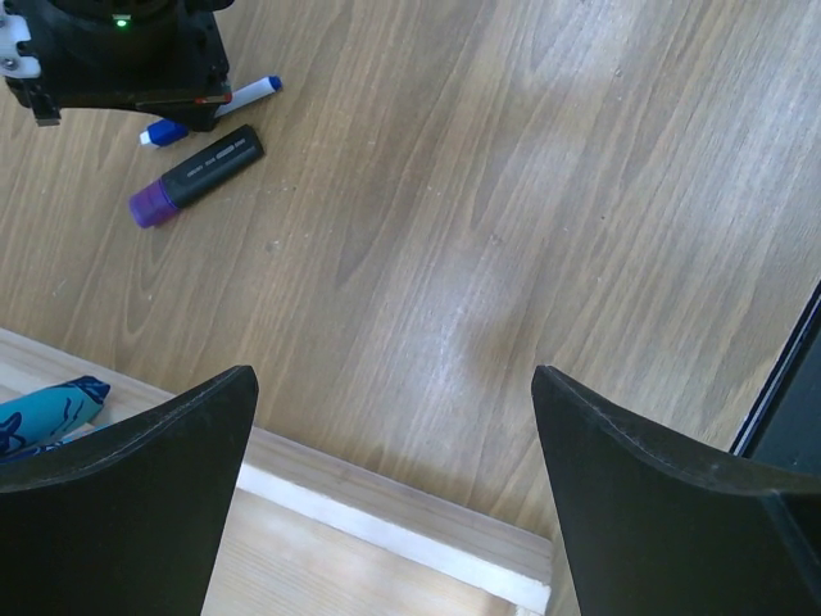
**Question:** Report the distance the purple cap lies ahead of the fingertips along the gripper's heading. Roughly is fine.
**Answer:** about 20 centimeters

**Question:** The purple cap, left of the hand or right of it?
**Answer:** left

